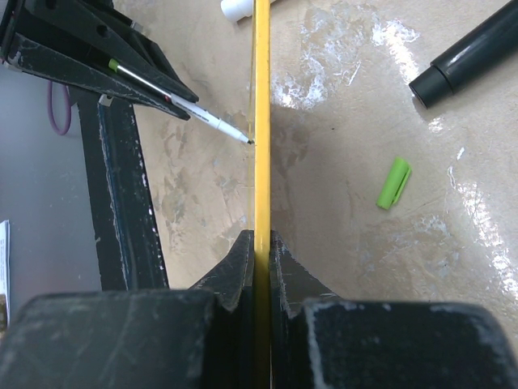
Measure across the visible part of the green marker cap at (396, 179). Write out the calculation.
Physical size ≈ 4.1 cm
Edge pixels: (384, 209), (405, 160)
Size in pixels = √((405 - 384)² + (209 - 160)²) = 53 px
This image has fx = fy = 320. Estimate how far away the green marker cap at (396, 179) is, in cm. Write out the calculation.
Depth = focal length × physical size / size in pixels = 320 × 4.1 / 53 = 24.8 cm
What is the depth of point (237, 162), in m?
0.342
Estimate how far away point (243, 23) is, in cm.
35.9
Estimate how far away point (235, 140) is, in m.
0.347
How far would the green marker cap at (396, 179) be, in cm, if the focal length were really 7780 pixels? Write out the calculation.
Depth = focal length × physical size / size in pixels = 7780 × 4.1 / 53 = 601.8 cm
